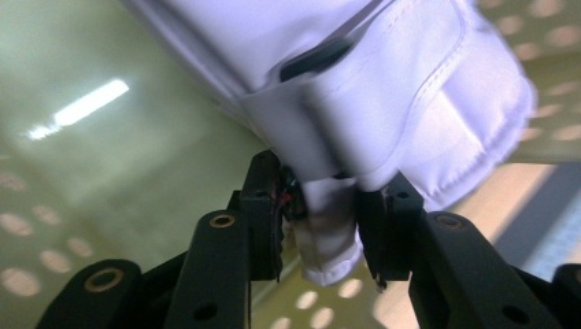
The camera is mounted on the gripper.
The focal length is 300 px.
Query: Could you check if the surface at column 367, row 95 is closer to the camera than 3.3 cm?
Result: nope
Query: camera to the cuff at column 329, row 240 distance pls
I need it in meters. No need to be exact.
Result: Roughly 0.09 m from the viewpoint.
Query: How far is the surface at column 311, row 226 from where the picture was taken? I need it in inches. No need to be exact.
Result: Approximately 3 in.
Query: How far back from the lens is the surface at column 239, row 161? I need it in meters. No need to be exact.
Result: Roughly 0.14 m from the viewpoint.
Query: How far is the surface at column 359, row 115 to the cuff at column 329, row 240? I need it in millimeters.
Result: Roughly 39 mm.
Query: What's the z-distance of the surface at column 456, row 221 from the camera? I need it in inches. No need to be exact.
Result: Looks like 3 in.
